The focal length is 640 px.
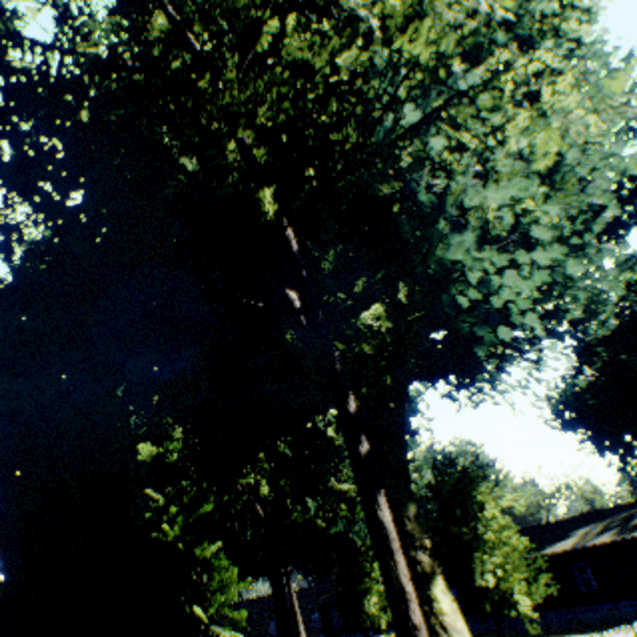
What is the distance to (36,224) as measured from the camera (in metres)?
13.2

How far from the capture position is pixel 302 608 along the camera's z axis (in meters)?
74.1

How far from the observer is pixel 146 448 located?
171 feet

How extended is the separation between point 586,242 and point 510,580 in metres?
11.4

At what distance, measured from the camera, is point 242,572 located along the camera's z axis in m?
62.5

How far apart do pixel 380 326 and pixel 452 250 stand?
432 cm

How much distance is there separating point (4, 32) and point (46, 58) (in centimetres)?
106

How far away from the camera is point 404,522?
27.2 m

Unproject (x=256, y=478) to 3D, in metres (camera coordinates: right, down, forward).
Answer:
(-6.31, 15.36, 59.61)

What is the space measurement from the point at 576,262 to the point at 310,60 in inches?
351

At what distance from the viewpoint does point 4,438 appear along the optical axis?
65.4 ft

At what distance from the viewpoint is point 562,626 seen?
41927 mm

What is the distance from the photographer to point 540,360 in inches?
920

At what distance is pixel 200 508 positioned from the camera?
5065 centimetres

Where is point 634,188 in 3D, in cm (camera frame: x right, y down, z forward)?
(1712, -704, 3886)

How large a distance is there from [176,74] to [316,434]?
26.4 meters

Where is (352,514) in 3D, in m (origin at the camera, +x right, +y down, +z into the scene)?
(2.79, 19.34, 62.43)
